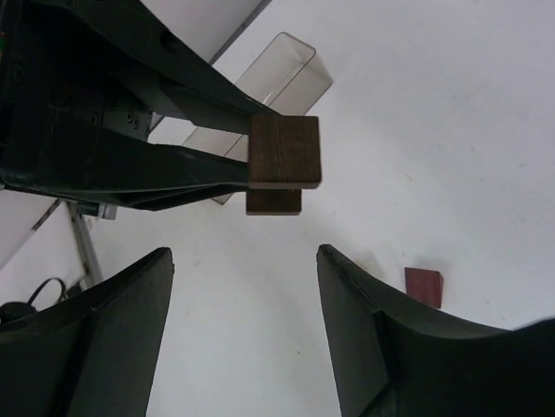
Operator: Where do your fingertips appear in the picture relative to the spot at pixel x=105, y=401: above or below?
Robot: above
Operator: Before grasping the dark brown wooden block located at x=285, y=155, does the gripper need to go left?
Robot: no
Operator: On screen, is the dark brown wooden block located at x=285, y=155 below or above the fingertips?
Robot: above
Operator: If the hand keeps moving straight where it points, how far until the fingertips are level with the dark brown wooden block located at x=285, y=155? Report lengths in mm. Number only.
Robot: 32
